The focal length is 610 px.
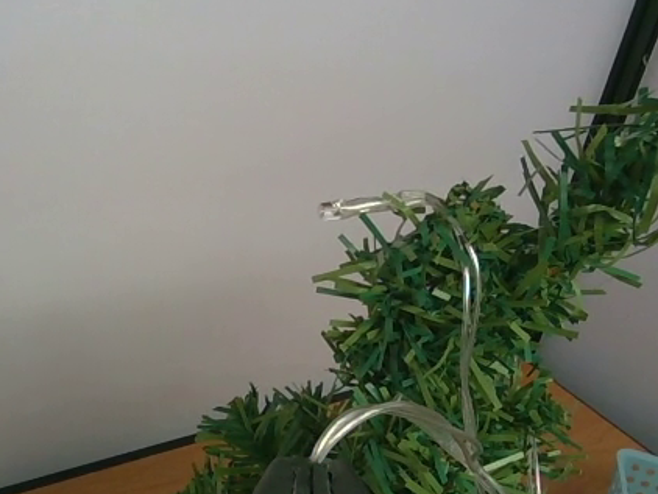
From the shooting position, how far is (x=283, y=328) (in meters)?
0.69

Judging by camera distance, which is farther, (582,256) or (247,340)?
(247,340)

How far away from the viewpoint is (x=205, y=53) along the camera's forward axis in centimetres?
50.1

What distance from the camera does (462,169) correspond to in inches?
29.13

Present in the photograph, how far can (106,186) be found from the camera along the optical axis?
504 millimetres

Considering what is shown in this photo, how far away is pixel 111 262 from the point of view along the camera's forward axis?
21.15 inches

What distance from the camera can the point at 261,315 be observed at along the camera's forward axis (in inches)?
26.17

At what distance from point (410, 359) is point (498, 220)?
0.04 metres

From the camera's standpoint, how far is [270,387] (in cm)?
72.7

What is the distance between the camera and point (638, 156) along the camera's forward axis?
12.4 centimetres

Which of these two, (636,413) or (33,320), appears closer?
(33,320)

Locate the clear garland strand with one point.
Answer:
[466,298]

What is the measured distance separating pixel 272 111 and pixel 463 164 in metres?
0.28

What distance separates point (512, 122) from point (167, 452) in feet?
1.81

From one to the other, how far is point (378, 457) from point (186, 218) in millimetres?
430

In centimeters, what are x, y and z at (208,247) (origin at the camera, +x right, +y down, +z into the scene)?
(-11.7, 0.0, 58.7)

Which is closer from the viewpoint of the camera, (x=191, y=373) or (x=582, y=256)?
(x=582, y=256)

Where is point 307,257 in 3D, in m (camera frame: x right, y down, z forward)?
(-0.023, 0.012, 0.666)
